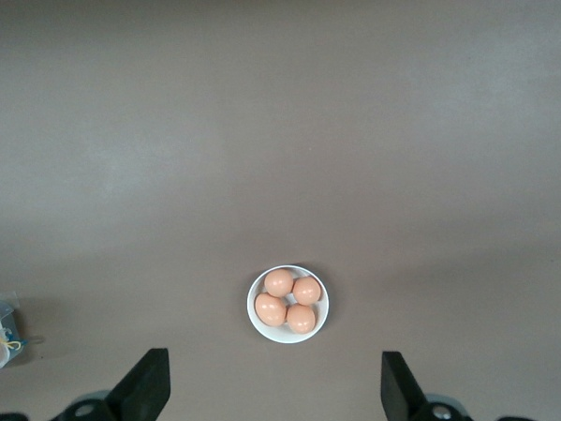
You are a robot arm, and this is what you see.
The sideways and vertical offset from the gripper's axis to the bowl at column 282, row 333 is 1 in to the left and 6 in down.
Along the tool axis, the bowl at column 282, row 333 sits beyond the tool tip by 15 in.
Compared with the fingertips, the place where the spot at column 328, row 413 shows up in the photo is lower.
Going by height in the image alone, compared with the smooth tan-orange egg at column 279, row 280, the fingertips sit lower.
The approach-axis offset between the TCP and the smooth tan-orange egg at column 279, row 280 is 14 in.
